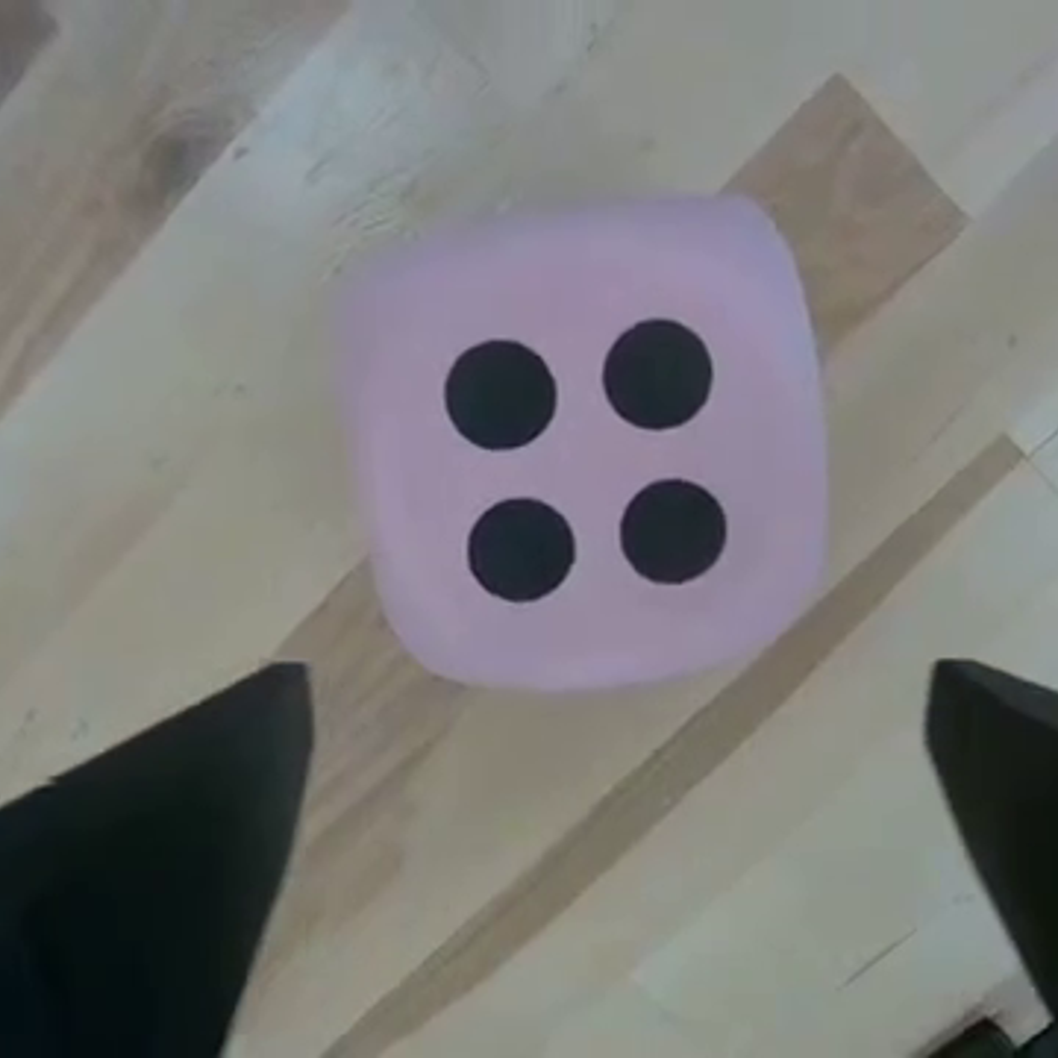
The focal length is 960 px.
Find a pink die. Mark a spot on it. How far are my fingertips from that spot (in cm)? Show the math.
Where the fingertips would meet: pixel (635, 704), depth ~ 11.0 cm
Pink die: pixel (577, 442), depth ~ 15.2 cm
Ahead = object depth - fingertip depth = 15.2 - 11.0 = 4.2 cm
Right of the fingertips ~ -0.5 cm
Down from the fingertips ~ -3.4 cm
Straight-line distance = sqrt(ahead**2 + right**2 + down**2) = sqrt(4.2**2 + (-0.5)**2 + (-3.4)**2) = 5.4 cm
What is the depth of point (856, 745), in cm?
25.0
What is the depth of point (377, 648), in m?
0.244
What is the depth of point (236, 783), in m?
0.084
